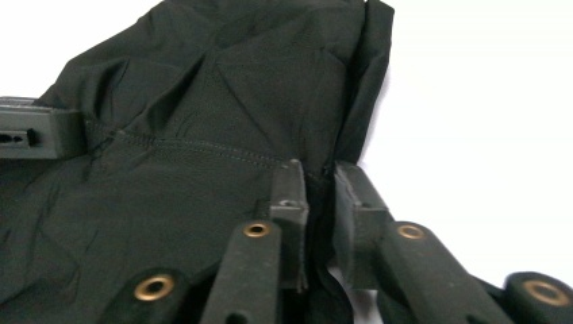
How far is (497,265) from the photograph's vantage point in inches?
3.29

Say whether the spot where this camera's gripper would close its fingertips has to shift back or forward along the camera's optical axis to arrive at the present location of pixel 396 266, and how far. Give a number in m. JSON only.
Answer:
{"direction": "back", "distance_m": 0.055}

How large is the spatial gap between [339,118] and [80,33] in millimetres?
245

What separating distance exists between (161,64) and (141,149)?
0.172 feet

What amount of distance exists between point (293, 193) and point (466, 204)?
0.063m

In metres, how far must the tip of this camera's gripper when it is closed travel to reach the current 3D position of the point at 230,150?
0.037

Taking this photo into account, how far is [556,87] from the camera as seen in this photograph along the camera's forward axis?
106mm

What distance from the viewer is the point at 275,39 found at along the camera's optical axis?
0.141 meters

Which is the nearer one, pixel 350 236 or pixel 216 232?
pixel 350 236

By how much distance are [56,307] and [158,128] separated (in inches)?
3.36

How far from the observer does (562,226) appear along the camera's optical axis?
3.46 inches

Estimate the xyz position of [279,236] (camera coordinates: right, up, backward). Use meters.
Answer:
(-0.002, -0.016, -0.064)

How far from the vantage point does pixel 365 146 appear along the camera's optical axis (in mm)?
101

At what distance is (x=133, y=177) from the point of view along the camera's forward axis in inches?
5.36

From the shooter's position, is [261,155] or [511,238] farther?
[261,155]

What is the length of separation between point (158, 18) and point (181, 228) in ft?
0.450

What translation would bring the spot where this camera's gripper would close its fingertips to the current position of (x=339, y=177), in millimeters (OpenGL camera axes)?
(7, 2, 25)

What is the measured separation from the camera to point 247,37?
154 mm

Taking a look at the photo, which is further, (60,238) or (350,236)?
(60,238)

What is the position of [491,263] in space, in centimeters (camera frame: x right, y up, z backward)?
(5.9, -3.0, -8.4)

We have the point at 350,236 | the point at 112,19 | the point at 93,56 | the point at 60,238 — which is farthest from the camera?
the point at 112,19

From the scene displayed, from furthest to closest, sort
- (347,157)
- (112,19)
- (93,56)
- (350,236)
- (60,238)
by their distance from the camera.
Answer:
(112,19), (93,56), (60,238), (347,157), (350,236)

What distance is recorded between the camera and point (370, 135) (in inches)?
4.02

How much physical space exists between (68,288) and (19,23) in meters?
0.303

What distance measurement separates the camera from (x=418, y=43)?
0.438 feet

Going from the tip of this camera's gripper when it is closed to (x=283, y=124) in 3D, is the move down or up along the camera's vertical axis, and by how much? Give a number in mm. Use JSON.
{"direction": "up", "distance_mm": 21}

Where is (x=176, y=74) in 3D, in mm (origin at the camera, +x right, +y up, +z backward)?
(-60, 48, -161)
